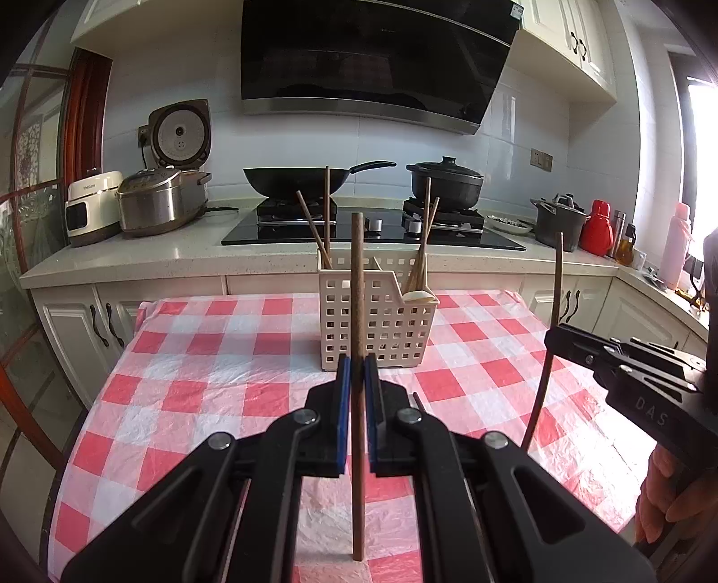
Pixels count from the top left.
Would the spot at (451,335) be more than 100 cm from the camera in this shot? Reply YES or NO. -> NO
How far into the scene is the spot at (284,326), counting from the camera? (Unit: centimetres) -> 45.1 cm
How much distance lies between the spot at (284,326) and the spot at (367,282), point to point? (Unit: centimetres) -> 20.8 cm
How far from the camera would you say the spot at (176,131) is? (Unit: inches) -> 27.7 in
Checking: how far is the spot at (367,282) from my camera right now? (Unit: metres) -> 0.308 m
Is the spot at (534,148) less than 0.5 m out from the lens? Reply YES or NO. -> NO
